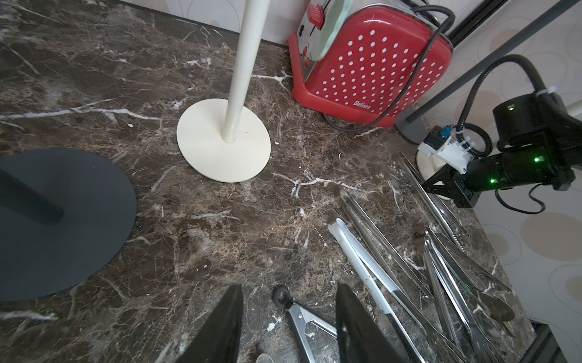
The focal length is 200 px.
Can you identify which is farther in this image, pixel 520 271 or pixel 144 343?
pixel 520 271

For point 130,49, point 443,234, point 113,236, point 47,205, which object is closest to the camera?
point 47,205

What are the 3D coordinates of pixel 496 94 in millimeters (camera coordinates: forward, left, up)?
(545, -559, 218)

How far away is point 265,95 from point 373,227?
11.86 inches

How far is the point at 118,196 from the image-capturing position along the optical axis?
0.745 feet

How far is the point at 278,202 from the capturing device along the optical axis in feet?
1.03

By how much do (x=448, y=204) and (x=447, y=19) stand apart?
0.38m

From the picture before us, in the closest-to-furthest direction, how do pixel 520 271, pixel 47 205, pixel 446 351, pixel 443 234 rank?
pixel 47 205, pixel 446 351, pixel 443 234, pixel 520 271

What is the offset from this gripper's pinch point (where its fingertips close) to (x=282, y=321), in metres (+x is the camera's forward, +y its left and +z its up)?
(0.157, 0.007, -0.113)

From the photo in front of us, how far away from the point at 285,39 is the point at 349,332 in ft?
1.86

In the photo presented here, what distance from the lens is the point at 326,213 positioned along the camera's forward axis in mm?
343

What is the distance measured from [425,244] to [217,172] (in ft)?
1.37

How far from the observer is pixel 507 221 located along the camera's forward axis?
540 millimetres

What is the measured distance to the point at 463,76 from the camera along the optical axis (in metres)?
0.45

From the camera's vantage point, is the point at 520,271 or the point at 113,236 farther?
the point at 520,271

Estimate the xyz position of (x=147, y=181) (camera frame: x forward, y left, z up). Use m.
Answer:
(0.249, 0.173, 0.000)

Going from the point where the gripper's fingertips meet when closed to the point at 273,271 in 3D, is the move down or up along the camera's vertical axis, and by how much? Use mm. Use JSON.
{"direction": "down", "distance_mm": 62}

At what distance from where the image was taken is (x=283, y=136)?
1.203ft

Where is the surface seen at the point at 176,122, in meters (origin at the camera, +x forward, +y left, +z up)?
(0.294, 0.161, 0.080)

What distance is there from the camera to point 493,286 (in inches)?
18.06

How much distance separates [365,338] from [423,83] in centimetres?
45.4

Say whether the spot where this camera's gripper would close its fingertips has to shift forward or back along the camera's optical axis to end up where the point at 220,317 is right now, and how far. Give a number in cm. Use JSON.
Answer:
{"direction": "back", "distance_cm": 2.2}

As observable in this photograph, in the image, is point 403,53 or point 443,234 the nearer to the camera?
point 403,53

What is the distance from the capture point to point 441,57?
344 mm

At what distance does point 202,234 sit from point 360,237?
0.26 meters

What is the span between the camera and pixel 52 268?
186 millimetres

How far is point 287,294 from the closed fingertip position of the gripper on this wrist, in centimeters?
18.8
